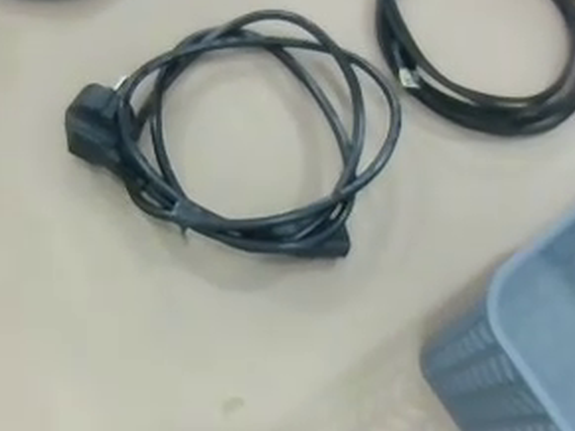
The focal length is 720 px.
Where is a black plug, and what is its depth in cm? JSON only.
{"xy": [93, 135], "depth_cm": 38.3}
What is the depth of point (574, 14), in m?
0.461
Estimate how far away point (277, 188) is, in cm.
41.6
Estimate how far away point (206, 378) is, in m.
0.384
